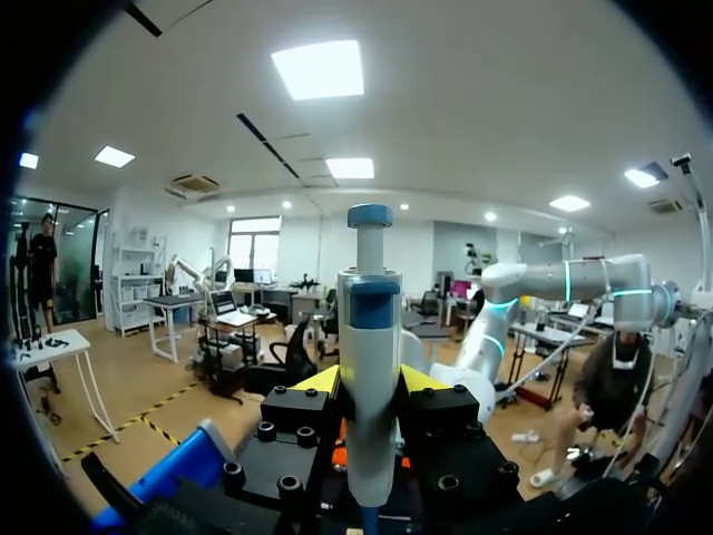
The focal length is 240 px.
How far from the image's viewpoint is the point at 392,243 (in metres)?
5.334

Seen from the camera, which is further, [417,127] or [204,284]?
[204,284]

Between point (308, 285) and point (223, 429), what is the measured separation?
3.447 m

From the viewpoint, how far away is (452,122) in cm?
174.8

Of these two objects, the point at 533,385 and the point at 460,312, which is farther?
the point at 460,312

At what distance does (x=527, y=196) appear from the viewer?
316.1 cm

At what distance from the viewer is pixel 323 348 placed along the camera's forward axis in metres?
2.034

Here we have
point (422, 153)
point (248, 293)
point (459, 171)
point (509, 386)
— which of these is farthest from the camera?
point (248, 293)

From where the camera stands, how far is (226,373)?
199.1cm

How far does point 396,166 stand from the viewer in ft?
9.580

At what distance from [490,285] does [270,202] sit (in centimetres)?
467.4

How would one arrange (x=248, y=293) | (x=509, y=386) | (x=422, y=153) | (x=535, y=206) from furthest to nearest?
1. (x=248, y=293)
2. (x=535, y=206)
3. (x=422, y=153)
4. (x=509, y=386)

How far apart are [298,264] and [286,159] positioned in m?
3.049

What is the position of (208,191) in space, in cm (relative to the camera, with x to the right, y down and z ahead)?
(-293.4, -161.7, 341.1)

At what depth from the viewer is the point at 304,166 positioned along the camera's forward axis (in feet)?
9.607

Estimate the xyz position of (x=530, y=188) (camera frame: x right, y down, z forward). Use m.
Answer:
(2.511, -1.394, 2.837)

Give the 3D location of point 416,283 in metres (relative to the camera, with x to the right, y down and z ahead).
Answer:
(1.087, 0.107, 5.329)

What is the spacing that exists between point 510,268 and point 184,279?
17.180ft

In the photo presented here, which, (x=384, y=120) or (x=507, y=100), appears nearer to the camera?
(x=507, y=100)

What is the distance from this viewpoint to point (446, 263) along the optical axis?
17.600ft

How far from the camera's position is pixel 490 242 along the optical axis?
209.77 inches

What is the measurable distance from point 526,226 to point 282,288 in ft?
20.031

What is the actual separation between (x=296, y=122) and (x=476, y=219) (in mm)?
4372
